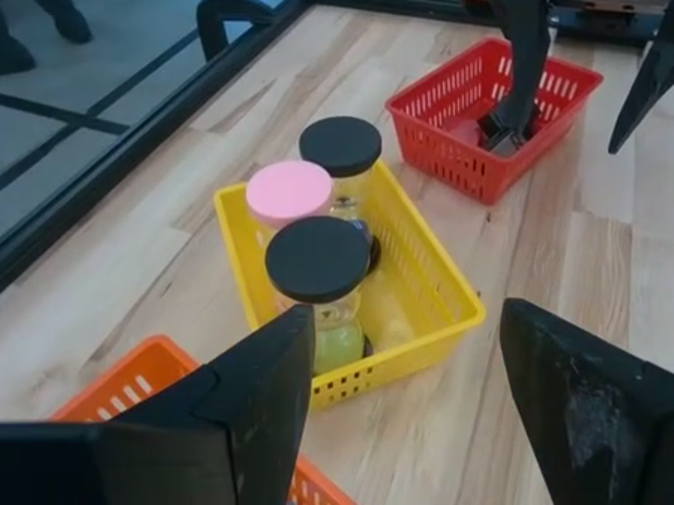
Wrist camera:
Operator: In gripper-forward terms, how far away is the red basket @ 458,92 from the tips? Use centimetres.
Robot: That'd be 36.5 cm.
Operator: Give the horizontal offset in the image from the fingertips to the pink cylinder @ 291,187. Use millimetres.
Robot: About 50 mm to the left.
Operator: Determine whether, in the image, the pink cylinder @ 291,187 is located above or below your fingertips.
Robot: The pink cylinder @ 291,187 appears above the fingertips in the image.
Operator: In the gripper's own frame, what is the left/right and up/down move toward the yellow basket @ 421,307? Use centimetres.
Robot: It's 2.2 cm to the right and 8.9 cm down in the gripper's frame.
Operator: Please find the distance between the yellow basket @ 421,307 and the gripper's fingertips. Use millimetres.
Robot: Approximately 199 mm.
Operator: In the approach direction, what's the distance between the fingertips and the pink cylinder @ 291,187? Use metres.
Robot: I'd say 0.144 m.
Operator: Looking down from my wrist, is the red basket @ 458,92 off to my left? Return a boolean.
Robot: false
